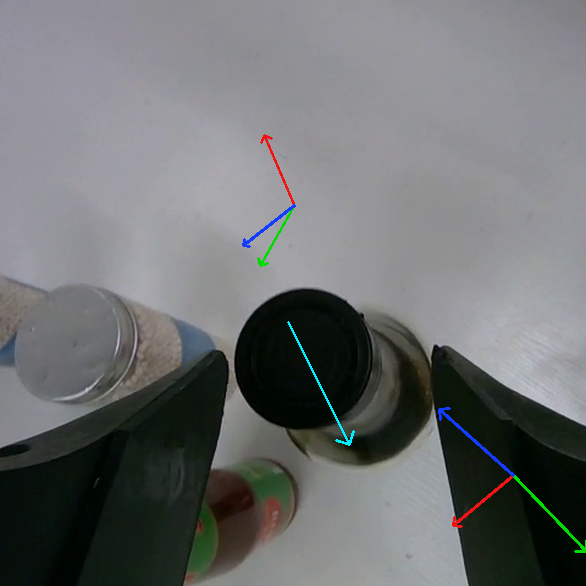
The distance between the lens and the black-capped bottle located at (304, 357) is 4 inches.
